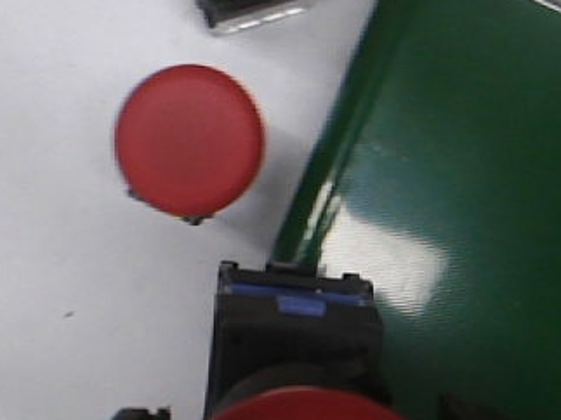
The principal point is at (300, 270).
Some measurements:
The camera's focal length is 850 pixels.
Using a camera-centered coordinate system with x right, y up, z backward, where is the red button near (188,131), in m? [-0.028, 0.035, -0.214]
